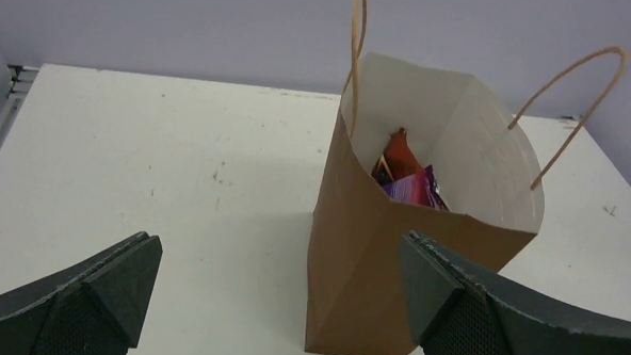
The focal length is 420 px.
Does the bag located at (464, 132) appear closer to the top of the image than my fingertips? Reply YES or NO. YES
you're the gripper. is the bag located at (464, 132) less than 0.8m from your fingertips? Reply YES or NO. YES
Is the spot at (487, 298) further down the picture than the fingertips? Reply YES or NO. YES
